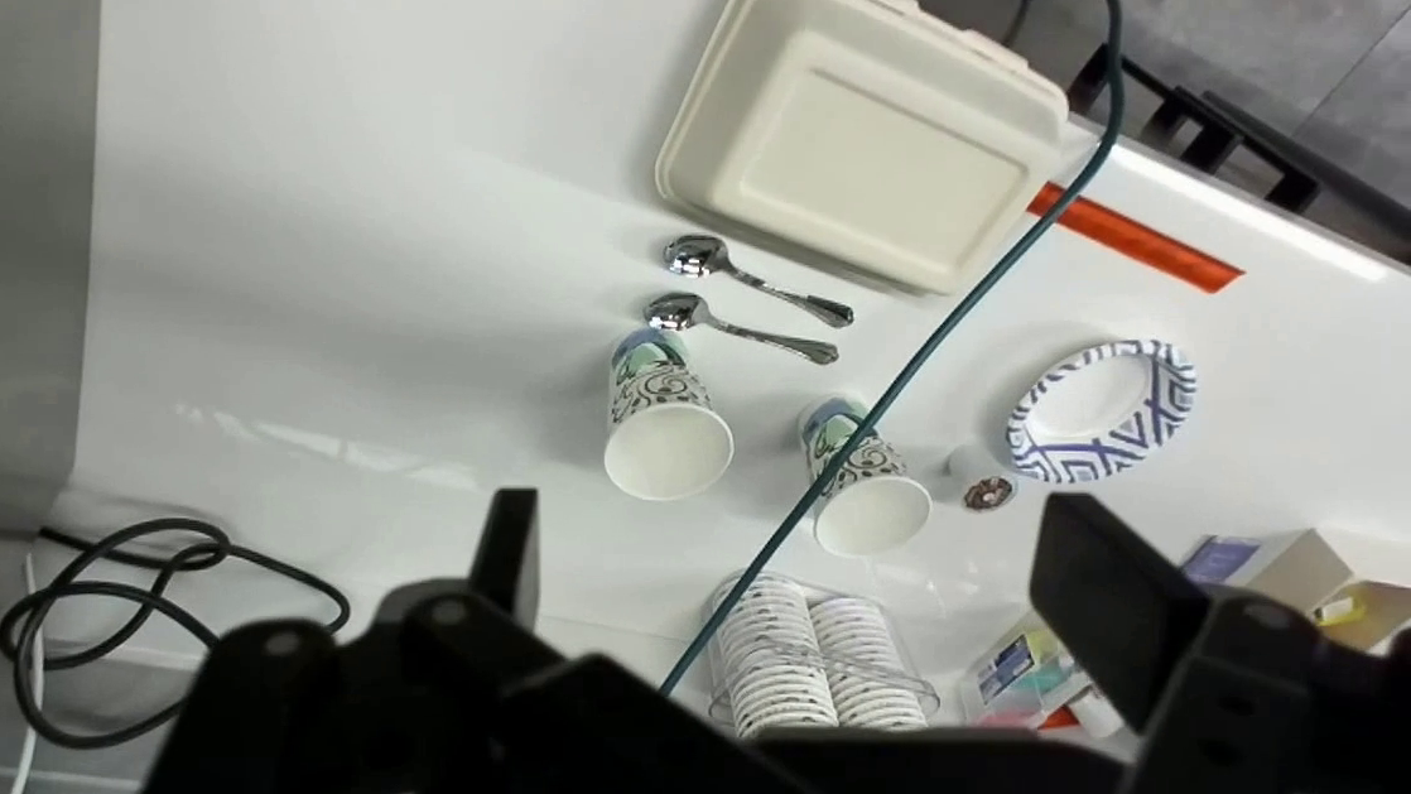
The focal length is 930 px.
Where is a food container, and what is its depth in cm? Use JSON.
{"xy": [868, 160], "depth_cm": 53.8}
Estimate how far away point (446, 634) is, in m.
0.11
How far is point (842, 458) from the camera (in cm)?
64.1
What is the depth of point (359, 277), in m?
0.63
